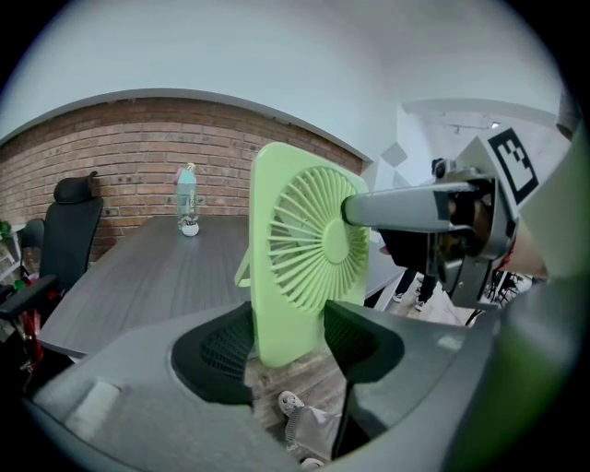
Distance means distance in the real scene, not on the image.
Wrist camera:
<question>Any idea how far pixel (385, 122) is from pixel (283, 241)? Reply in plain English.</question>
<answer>A string stretched from pixel (385, 122) to pixel (283, 241) would measure 170.4 centimetres.</answer>
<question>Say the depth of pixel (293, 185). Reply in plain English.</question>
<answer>By my estimate, pixel (293, 185) is 8.6 centimetres from the camera.</answer>
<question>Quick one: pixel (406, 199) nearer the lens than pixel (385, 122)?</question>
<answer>Yes.</answer>
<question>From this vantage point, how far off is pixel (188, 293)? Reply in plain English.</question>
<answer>Looking through the camera, pixel (188, 293) is about 21.2 centimetres away.</answer>
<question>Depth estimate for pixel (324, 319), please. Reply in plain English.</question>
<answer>The distance between the lens and pixel (324, 319) is 10.0 centimetres.</answer>
